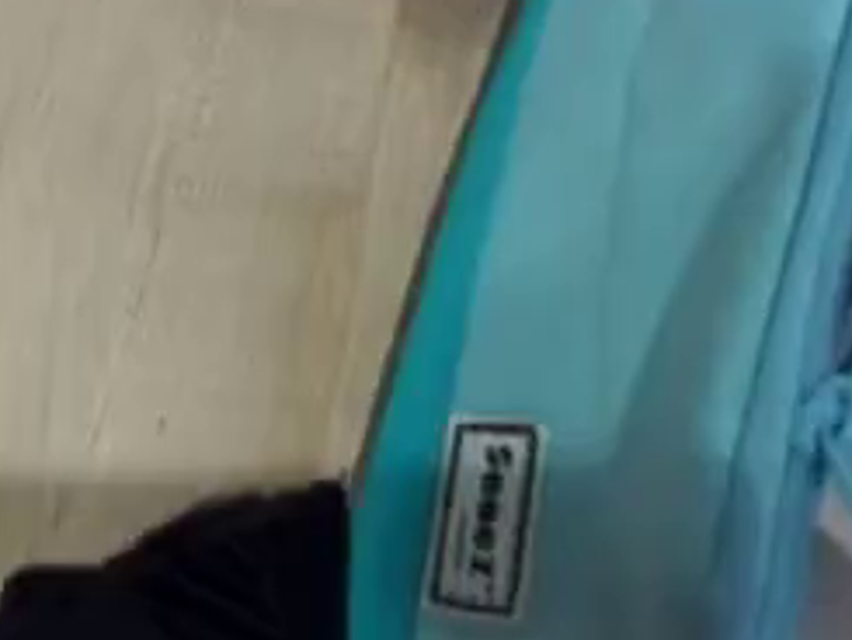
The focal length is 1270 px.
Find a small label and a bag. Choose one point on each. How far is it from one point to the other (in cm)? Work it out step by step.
Small label: at (492, 457), depth ~ 21.7 cm
Bag: at (763, 92), depth ~ 19.1 cm
Gap in the image plane ~ 6.7 cm
Depth gap = 21.7 - 19.1 = 2.6 cm
Total distance = sqrt(gap in the image plane**2 + depth gap**2) = sqrt(6.7**2 + 2.6**2) = 7.2 cm
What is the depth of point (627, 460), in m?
0.20
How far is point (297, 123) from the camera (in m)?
0.27
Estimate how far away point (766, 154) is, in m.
0.19
